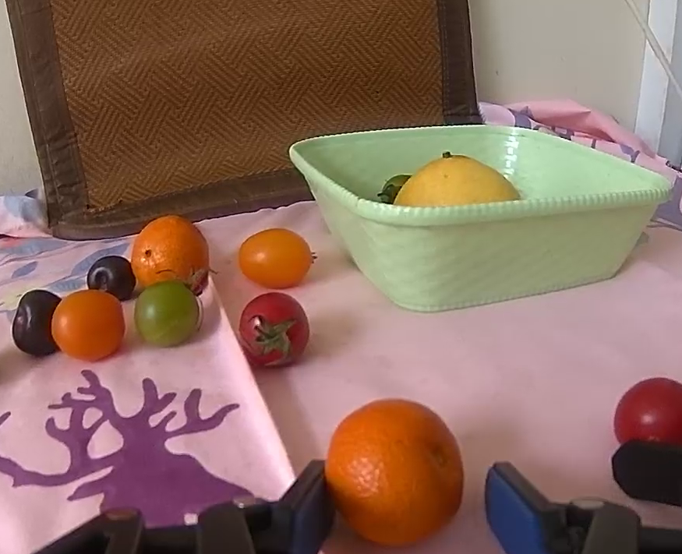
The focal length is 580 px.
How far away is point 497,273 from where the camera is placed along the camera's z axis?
0.25 meters

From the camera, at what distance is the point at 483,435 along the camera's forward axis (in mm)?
183

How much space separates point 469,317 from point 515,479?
134 millimetres

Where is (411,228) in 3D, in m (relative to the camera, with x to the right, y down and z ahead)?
(0.027, -0.019, 0.226)

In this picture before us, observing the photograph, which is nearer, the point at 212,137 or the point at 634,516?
the point at 634,516

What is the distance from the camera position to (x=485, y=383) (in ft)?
0.68

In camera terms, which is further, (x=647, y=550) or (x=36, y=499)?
(x=36, y=499)

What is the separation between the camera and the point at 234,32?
443mm

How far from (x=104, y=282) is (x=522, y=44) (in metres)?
0.47

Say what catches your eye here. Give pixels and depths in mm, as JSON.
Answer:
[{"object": "yellow citrus", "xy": [455, 182], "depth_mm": 246}, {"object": "green basket", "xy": [482, 266], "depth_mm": 244}, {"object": "woven mat", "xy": [249, 25], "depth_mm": 445}, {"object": "orange mandarin", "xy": [394, 471], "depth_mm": 127}]

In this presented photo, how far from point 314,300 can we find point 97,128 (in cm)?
29.5

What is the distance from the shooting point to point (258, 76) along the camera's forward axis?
46.5 centimetres

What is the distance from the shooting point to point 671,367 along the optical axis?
0.21 metres

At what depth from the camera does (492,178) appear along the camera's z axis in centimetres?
25.1

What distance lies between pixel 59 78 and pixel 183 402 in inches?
13.66

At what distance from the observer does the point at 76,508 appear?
16.0 cm

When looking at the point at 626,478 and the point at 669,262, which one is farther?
the point at 669,262

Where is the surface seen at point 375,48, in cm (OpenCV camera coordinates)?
(2.5, -19.9, 47.9)
